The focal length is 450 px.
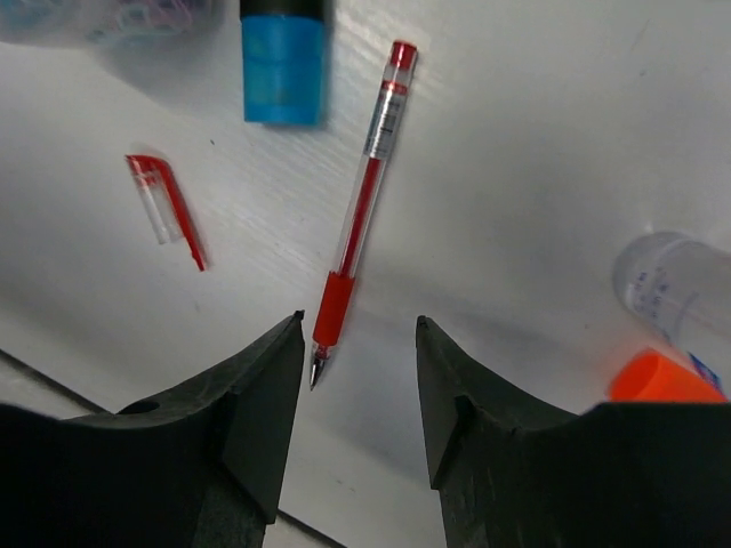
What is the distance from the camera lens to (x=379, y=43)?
5.90 inches

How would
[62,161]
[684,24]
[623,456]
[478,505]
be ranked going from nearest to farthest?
1. [623,456]
2. [478,505]
3. [684,24]
4. [62,161]

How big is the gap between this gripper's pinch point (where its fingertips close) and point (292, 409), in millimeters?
33

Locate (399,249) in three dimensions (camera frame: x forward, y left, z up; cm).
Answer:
(17.1, -0.9, 0.8)

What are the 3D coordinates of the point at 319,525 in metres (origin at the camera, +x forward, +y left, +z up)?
(0.219, 0.028, -0.125)

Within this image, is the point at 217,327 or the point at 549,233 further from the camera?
the point at 217,327

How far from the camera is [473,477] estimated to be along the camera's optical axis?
0.197 feet

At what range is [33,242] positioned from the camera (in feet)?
0.626

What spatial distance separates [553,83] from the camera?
0.481ft

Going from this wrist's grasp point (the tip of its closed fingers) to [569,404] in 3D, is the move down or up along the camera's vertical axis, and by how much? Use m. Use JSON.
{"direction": "down", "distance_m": 0.035}

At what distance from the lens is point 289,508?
8.57 inches

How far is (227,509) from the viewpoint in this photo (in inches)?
3.04

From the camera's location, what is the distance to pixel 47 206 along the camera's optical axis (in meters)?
0.185

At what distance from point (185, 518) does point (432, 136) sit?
0.436ft

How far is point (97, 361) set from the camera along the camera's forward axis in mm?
206

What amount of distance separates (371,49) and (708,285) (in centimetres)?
12.3

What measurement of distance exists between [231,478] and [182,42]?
0.488 ft

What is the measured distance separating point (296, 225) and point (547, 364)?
4.45 inches

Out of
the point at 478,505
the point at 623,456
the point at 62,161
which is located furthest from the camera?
the point at 62,161

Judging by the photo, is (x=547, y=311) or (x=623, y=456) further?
(x=547, y=311)

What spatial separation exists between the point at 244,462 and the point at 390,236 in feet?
0.335

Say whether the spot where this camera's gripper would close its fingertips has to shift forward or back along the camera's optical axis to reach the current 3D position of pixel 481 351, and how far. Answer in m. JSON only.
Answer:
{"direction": "forward", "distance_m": 0.030}

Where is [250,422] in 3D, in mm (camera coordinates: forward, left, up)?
(89, 25, -30)

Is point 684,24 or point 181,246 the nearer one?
point 684,24

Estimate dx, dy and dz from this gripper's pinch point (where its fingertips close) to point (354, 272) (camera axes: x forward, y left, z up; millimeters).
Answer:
(25, 2, 18)

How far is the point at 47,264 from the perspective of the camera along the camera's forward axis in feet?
0.634

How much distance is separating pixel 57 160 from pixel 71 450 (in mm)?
178
